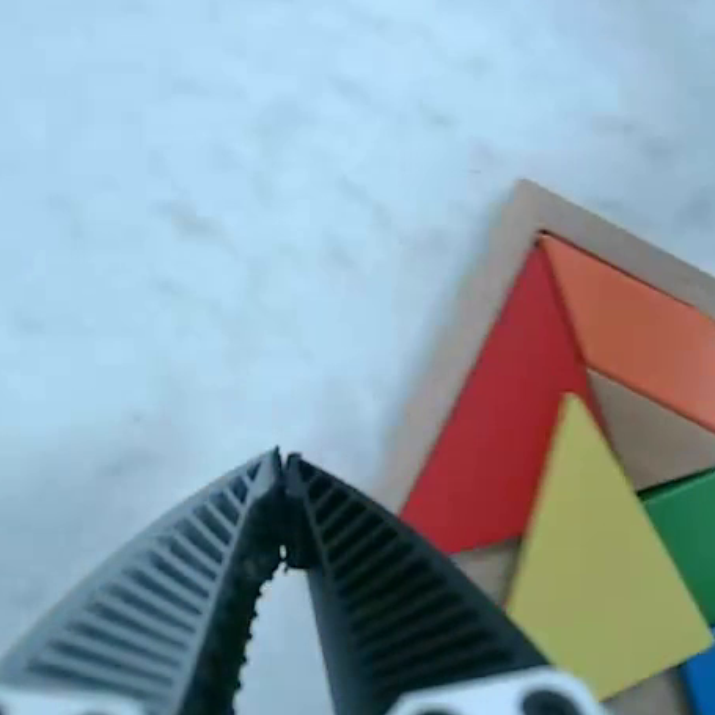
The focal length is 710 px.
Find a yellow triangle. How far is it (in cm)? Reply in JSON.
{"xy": [599, 594], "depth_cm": 17.9}
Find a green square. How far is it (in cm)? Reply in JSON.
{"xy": [707, 522], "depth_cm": 17.9}
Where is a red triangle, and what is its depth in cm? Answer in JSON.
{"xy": [473, 491], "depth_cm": 18.1}
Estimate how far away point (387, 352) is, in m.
0.187
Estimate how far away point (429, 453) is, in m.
0.185
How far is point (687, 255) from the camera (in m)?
0.182
